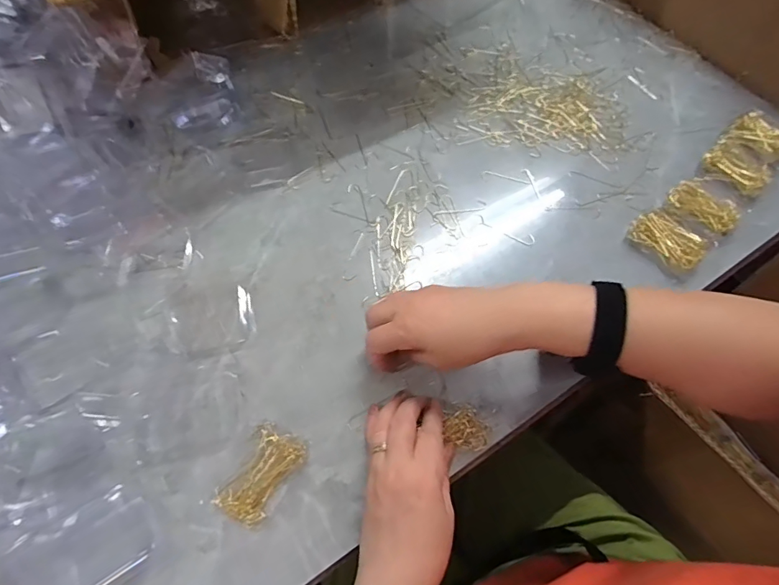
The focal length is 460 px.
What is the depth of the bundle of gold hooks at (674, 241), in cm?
48.8
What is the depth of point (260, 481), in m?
0.361
